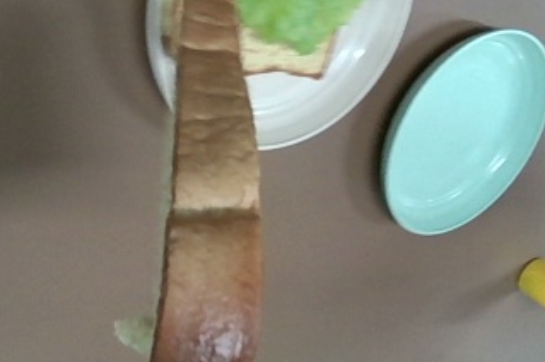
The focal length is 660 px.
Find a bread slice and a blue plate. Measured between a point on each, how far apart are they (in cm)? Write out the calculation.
Bread slice: at (210, 297), depth ~ 12.7 cm
Blue plate: at (468, 125), depth ~ 60.8 cm
Difference across the image ~ 22.9 cm
Depth difference = 60.8 - 12.7 = 48.1 cm
Total distance = sqrt(difference across the image**2 + depth difference**2) = sqrt(22.9**2 + 48.1**2) = 53.3 cm
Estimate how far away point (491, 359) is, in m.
0.888
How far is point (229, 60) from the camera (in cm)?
17.1
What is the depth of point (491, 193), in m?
0.647
